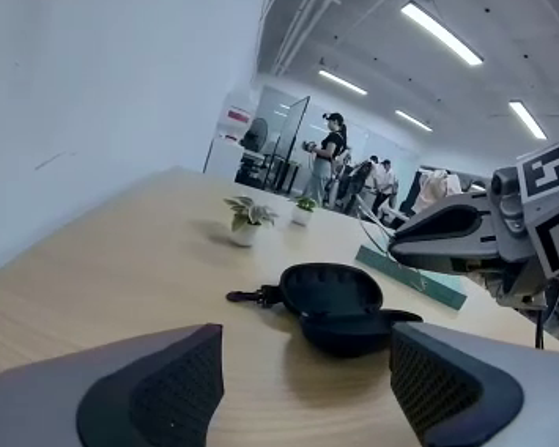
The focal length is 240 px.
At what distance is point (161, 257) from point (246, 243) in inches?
5.53

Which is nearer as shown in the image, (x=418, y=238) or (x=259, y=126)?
(x=418, y=238)

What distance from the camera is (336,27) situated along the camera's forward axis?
3.424 meters

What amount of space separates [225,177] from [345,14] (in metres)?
3.461

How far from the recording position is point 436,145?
177.46 inches

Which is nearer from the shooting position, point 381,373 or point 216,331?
point 216,331

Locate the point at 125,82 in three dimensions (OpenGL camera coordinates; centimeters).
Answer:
(-32.5, 28.1, -40.5)

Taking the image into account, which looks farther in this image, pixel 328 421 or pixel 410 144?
pixel 410 144

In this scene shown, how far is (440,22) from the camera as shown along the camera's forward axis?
1710mm

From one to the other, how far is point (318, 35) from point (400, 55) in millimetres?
1658

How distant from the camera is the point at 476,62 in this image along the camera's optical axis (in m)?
1.960

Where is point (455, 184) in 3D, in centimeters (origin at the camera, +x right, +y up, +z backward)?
(172.8, 36.5, -194.2)

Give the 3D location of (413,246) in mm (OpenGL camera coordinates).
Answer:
(128, -24, -207)

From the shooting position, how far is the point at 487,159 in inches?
149.23

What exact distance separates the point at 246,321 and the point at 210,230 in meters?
0.226

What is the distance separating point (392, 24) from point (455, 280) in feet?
14.177

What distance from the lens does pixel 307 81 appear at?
4960 millimetres

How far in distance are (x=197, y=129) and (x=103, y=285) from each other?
1.280 metres

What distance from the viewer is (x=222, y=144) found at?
2139 mm

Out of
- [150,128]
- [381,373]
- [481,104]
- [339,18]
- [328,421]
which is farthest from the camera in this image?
[481,104]

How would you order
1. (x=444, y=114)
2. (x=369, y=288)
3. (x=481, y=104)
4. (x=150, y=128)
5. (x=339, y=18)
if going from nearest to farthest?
(x=369, y=288) → (x=150, y=128) → (x=339, y=18) → (x=481, y=104) → (x=444, y=114)

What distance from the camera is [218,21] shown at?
2.659 ft

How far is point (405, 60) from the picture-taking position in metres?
3.586
